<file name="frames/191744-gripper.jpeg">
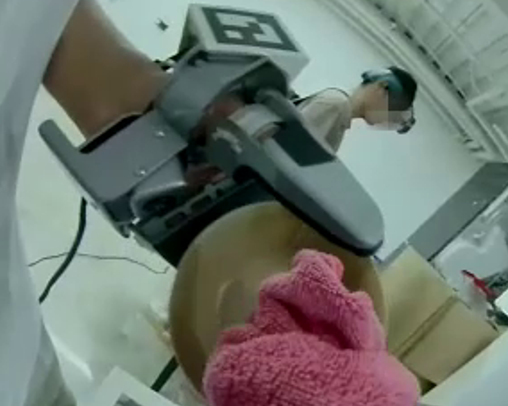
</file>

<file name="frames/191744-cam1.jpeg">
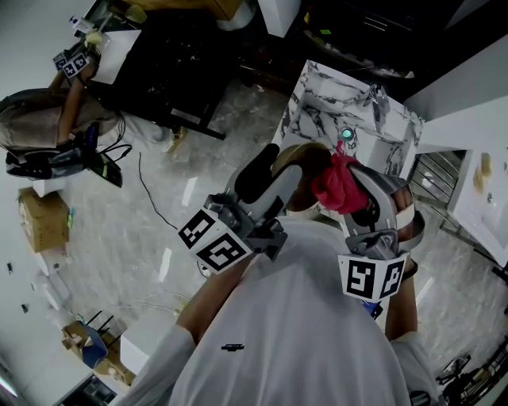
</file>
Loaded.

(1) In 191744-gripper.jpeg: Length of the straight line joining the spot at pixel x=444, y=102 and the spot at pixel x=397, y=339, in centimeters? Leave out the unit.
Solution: 295
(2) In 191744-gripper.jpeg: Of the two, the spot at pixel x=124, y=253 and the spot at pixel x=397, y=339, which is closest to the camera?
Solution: spot at pixel x=397, y=339
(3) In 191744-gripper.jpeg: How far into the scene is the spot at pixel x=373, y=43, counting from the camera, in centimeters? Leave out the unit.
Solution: 294
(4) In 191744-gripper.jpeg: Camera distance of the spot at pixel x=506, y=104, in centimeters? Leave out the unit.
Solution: 169
